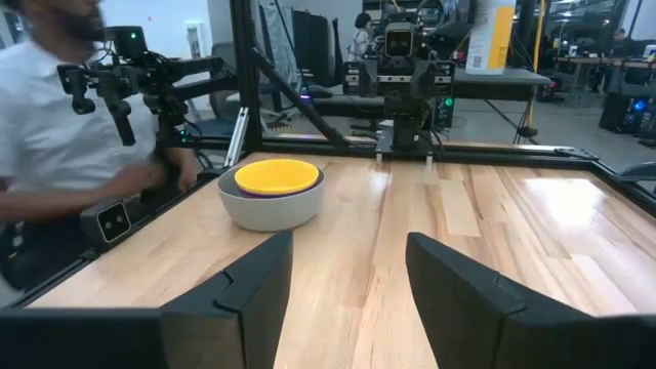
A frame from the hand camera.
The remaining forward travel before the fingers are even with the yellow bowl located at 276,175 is 376 mm.
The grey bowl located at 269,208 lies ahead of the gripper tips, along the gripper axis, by 305 mm.
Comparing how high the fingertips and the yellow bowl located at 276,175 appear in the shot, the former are lower.
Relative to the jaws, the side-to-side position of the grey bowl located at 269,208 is 85 mm to the left.
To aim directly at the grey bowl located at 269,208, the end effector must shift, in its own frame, down.
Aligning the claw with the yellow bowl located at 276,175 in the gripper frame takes 85 mm to the left and 105 mm down.
